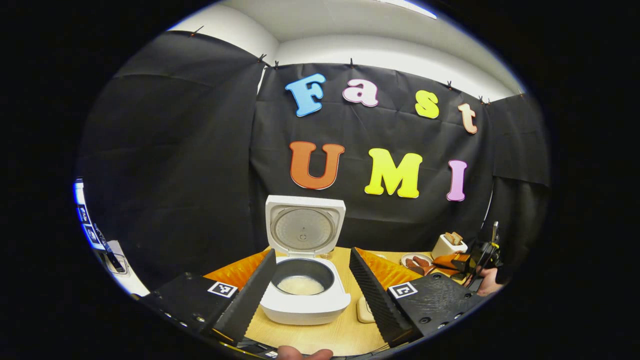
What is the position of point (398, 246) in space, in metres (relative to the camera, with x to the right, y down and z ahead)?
(0.520, 0.475, 0.877)

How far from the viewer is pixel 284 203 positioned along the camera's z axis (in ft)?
1.42

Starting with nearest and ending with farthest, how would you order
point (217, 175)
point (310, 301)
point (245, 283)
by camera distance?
point (245, 283)
point (310, 301)
point (217, 175)

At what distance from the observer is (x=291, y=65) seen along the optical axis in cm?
86.0

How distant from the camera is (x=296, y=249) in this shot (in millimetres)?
512

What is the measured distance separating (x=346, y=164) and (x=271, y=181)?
472 millimetres

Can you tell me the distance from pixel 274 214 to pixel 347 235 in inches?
24.60

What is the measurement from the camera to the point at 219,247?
2.395 feet

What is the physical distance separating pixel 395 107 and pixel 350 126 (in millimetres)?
337

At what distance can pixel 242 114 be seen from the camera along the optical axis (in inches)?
31.40

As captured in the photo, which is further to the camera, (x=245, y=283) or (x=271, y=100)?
(x=271, y=100)

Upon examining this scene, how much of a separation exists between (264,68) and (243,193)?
3.442 feet

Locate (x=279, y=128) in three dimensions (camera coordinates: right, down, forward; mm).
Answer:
(-250, -384, 932)

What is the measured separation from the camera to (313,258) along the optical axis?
51.2 centimetres

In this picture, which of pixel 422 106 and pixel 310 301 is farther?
pixel 422 106

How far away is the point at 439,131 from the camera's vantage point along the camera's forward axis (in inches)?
30.17

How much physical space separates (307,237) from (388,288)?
1.518 ft

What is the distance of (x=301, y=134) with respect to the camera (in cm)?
92.9

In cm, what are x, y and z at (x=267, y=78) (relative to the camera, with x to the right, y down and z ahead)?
(-37.2, -84.8, 87.4)

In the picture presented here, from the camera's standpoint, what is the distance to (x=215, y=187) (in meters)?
0.72

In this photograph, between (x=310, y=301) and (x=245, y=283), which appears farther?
(x=310, y=301)

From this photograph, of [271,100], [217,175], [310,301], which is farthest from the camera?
[271,100]

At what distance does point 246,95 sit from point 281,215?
0.87m
